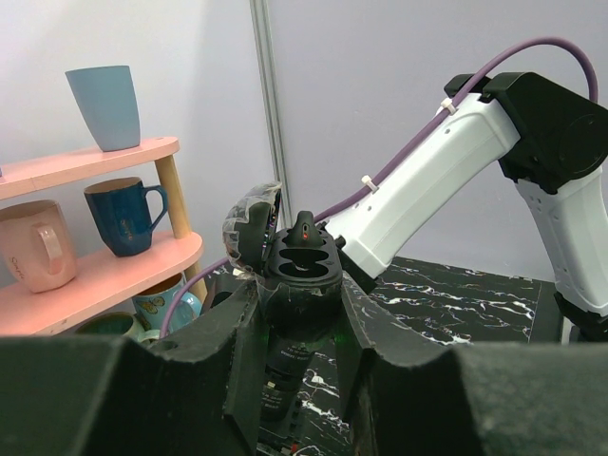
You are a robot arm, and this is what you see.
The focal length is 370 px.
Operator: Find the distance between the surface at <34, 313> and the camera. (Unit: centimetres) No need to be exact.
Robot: 45 centimetres
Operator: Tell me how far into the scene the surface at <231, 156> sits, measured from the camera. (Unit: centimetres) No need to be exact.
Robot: 95 centimetres
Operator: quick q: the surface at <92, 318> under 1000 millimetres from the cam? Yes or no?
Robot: Yes
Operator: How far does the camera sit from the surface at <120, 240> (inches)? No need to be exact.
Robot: 22 inches
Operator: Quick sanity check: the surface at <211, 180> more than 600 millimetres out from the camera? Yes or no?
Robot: Yes
